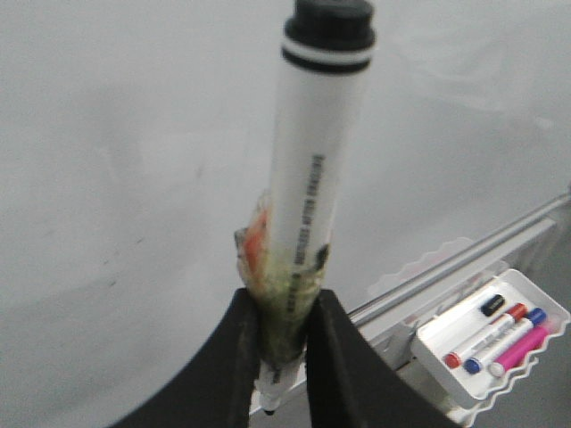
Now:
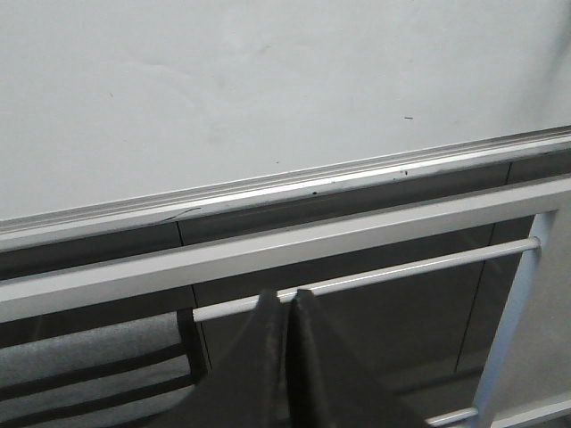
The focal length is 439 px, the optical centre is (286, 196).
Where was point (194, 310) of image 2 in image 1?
out of view
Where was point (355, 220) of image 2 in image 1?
out of view
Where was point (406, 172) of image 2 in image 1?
out of view
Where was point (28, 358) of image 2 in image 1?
out of view
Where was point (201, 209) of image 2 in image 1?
out of view
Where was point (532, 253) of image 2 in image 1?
out of view
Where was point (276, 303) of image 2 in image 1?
on the gripper
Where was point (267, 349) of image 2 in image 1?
on the gripper
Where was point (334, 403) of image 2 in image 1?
on the gripper
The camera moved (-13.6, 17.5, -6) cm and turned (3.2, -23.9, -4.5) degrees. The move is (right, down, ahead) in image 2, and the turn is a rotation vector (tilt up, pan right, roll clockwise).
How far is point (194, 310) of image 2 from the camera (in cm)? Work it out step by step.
Match in image 1: out of view, so can't triangulate
Depth by eye ≈ 33.2 cm
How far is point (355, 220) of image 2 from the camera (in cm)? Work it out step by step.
Match in image 1: out of view, so can't triangulate
Depth by eye ≈ 32.0 cm
